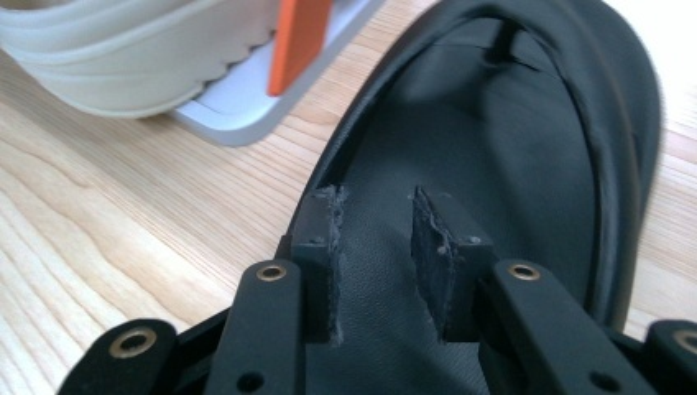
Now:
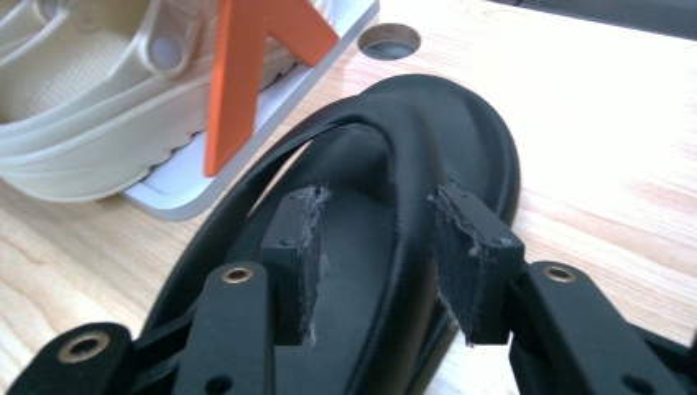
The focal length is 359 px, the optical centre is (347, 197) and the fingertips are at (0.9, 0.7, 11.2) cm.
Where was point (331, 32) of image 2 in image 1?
out of view
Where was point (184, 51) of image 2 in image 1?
out of view
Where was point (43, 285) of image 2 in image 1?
[90, 210]
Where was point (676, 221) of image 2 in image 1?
out of view
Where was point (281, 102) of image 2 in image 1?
[353, 17]
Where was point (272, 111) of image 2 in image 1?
[341, 25]
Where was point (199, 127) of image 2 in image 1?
[260, 40]
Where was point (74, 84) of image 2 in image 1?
out of view
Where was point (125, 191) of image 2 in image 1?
[177, 109]
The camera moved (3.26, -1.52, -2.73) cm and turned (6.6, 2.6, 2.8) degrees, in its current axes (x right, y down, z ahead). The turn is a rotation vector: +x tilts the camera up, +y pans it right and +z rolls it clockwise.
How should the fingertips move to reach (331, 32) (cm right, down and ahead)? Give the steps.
Same point in image 1: out of view, so can't triangulate
Depth by eye ≈ 25.2 cm
Right of the camera = (x - centre x) * depth / focal length = (331 - 347) * 25.2 / 359 = -1.1 cm
Down from the camera = (y - centre y) * depth / focal length = (32 - 197) * 25.2 / 359 = -11.6 cm
Offset = (right, down, depth) - fingertips = (-1.1, -11.6, 25.2) - (0.9, 0.7, 11.2) = (-2.0, -12.3, 14.0) cm
Would closing now pinch that exact spot? no
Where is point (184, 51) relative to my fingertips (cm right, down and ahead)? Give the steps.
Same point in image 1: out of view, so can't triangulate
Depth by eye ≈ 18.9 cm
Right of the camera = (x - centre x) * depth / focal length = (184 - 347) * 18.9 / 359 = -8.6 cm
Down from the camera = (y - centre y) * depth / focal length = (51 - 197) * 18.9 / 359 = -7.7 cm
Offset = (right, down, depth) - fingertips = (-8.6, -7.7, 18.9) - (0.9, 0.7, 11.2) = (-9.5, -8.4, 7.7) cm
Would closing now pinch that exact spot? no
